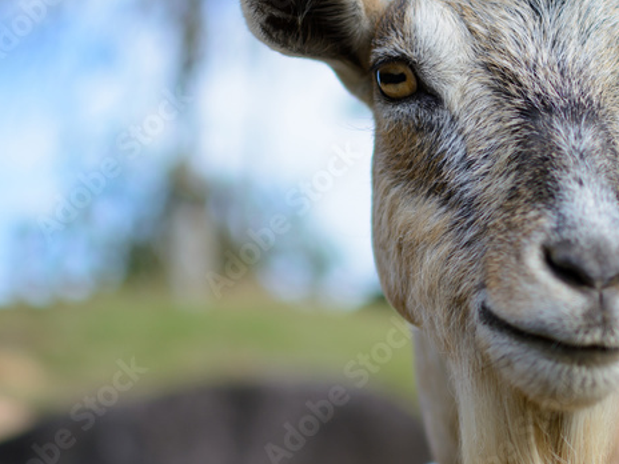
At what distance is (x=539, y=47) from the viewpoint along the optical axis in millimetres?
2454

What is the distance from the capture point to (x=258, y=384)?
29.0 feet

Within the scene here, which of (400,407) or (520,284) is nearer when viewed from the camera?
(520,284)

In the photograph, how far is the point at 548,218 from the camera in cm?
206

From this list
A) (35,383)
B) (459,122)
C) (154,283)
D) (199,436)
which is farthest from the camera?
(154,283)

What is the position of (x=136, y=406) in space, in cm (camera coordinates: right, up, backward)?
(-164, -168, -884)

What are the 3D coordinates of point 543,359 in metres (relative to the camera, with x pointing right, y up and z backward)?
(0.55, -0.30, -2.04)

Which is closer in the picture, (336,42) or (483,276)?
(483,276)

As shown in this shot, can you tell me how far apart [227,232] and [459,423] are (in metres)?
21.5

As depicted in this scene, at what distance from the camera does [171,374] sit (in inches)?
473

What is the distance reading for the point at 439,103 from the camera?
2529mm

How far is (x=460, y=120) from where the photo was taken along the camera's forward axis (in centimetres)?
245

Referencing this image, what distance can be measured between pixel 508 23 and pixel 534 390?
107 centimetres

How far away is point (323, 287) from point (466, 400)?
15399 mm

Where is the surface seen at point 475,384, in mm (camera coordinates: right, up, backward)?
(454, -417, -2402)

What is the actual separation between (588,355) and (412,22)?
1.10m

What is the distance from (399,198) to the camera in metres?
2.65

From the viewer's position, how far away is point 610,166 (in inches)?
86.5

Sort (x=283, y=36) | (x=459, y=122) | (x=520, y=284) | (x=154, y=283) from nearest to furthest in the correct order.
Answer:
1. (x=520, y=284)
2. (x=459, y=122)
3. (x=283, y=36)
4. (x=154, y=283)

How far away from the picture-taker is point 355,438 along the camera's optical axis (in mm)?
8538

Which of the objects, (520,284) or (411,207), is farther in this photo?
(411,207)

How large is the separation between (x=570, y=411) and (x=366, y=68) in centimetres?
133

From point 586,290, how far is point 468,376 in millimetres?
560
